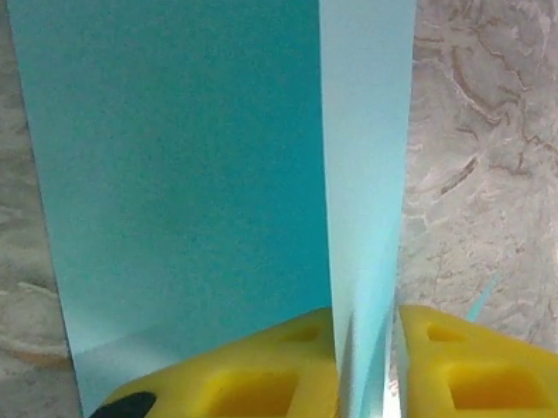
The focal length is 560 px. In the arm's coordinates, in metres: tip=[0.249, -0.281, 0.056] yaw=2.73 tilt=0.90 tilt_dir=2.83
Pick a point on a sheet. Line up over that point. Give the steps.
Sheet: at (173, 71)
Where the gripper would land: (218, 250)
Offset right in the image ≈ -0.005 m
Offset up in the image ≈ 0.041 m
Image right, in the arm's axes = (cos(yaw), sin(yaw)) = (cos(2.73), sin(2.73)) = (-0.916, 0.400)
Image up, in the arm's axes = (-sin(yaw), cos(yaw)) = (-0.400, -0.916)
Move = offset right * image right + offset up * image up = -0.005 * (-0.916, 0.400) + 0.041 * (-0.400, -0.916) = (-0.012, -0.040) m
Target = tip + move = (0.249, -0.281) + (-0.012, -0.040) = (0.237, -0.321) m
Distance to move = sqrt((-0.012)^2 + (-0.040)^2) = 0.042 m
Lined up already (within 0.02 m)? 0.042 >= 0.02, so no
